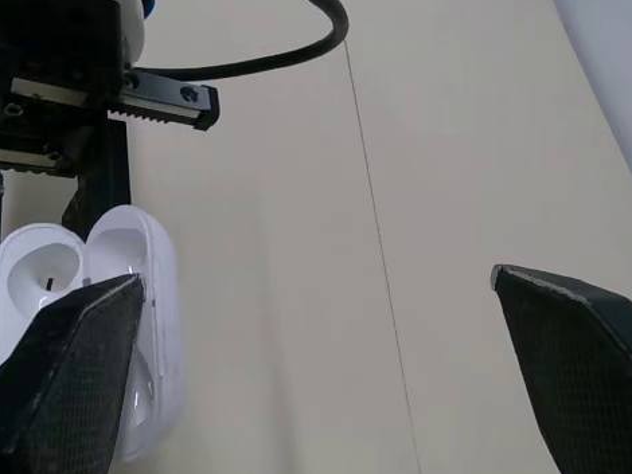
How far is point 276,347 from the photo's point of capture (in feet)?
0.962

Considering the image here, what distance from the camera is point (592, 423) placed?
7.4cm

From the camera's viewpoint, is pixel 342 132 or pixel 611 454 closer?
pixel 611 454

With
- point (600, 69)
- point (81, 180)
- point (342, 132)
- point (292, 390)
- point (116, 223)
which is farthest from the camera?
point (600, 69)

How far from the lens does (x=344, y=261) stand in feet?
1.144

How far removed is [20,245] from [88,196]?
3.7 centimetres

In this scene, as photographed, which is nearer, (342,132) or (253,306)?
(253,306)

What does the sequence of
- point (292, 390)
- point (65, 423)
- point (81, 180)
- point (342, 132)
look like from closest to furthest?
point (65, 423)
point (81, 180)
point (292, 390)
point (342, 132)

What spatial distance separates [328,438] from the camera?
0.934 feet

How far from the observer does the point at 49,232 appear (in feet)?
0.391

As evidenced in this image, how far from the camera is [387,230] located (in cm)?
38.3

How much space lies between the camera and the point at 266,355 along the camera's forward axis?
0.288m

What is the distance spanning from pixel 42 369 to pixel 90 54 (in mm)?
101

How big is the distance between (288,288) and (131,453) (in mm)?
218

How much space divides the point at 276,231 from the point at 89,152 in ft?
0.587

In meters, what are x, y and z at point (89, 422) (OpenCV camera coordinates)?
(-0.031, 0.026, 0.071)

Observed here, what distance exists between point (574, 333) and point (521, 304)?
1.7 cm

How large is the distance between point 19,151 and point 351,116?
0.296 m

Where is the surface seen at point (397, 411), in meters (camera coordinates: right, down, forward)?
(0.048, 0.104, 0.317)

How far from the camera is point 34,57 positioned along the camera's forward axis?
0.127 meters

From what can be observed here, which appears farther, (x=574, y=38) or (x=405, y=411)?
(x=574, y=38)

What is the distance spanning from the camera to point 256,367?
0.282 metres

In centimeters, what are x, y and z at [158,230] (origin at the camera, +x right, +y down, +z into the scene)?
(-3.5, -0.1, 11.5)
